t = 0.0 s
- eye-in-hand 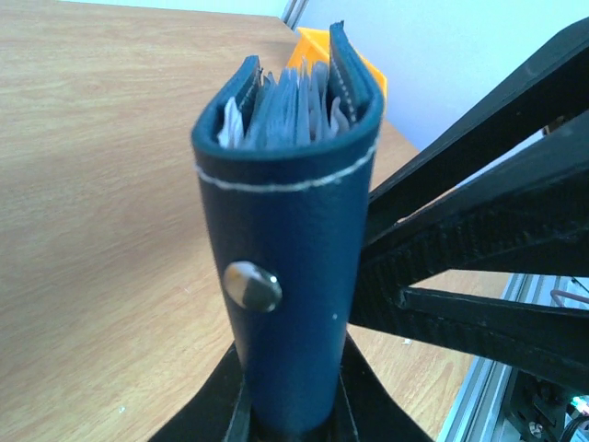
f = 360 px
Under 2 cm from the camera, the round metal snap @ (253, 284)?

no

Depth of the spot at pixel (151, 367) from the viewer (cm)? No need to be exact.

~27 cm

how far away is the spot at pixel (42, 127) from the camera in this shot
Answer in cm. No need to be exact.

~35 cm

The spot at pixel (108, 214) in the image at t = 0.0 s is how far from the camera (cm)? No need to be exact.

~33 cm

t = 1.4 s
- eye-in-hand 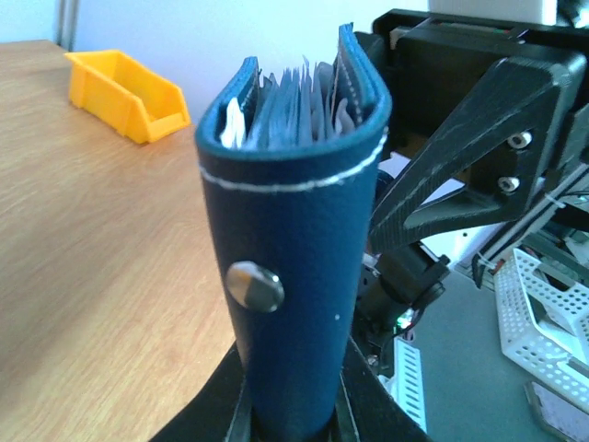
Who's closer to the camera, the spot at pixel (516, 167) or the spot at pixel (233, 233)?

the spot at pixel (233, 233)

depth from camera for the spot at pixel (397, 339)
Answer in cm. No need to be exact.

~53 cm

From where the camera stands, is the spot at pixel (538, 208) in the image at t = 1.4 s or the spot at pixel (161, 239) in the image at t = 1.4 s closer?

the spot at pixel (161, 239) in the image at t = 1.4 s

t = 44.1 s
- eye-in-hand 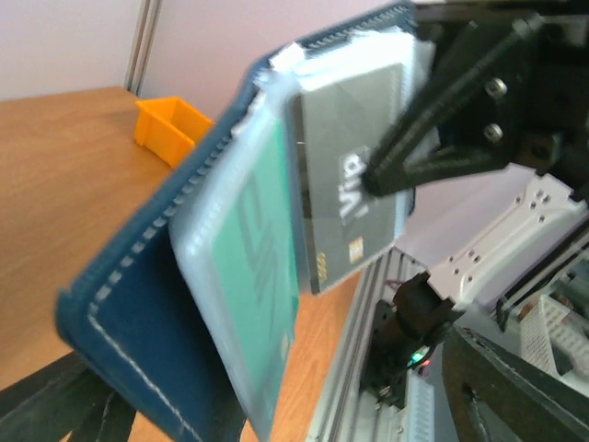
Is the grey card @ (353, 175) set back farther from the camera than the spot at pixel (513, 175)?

no

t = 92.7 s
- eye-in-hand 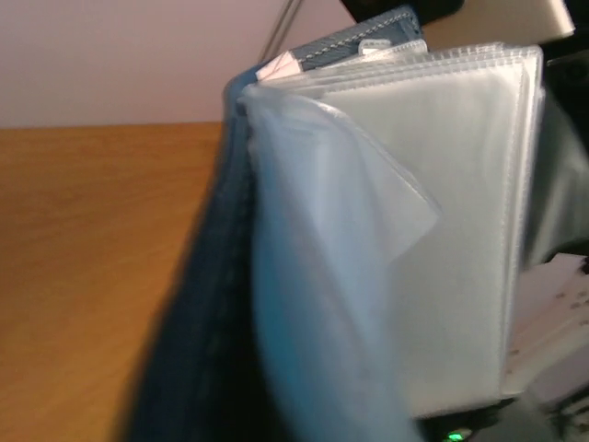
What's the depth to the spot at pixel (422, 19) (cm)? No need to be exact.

~12 cm

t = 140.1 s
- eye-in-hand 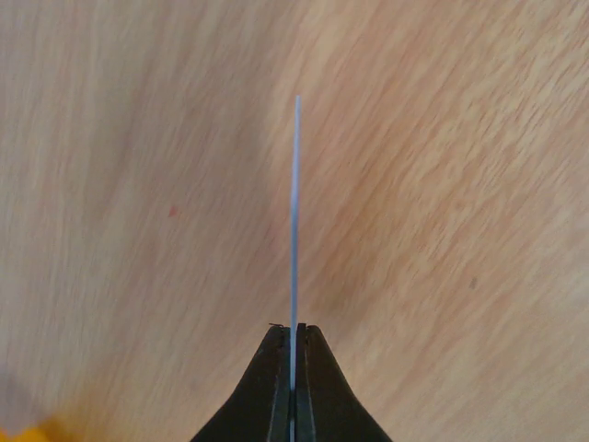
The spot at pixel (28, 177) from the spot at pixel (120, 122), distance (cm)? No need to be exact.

~8 cm

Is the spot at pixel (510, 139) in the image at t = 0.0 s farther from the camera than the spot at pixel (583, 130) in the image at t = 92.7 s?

no

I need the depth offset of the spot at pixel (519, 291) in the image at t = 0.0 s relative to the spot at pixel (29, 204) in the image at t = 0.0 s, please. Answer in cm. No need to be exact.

~26 cm

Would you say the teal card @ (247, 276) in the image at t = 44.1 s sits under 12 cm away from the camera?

yes

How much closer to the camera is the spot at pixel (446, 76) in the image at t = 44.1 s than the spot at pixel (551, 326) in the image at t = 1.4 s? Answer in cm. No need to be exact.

61 cm

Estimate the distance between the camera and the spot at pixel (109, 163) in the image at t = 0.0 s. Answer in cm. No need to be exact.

~36 cm

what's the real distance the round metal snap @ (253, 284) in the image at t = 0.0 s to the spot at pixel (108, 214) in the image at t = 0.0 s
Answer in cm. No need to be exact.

~33 cm

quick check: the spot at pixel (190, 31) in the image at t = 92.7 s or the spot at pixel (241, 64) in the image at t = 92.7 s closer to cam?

the spot at pixel (190, 31) in the image at t = 92.7 s

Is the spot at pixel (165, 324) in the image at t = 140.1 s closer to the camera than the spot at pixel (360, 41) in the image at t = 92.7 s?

no

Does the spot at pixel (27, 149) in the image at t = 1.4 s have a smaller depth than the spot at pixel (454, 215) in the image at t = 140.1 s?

no

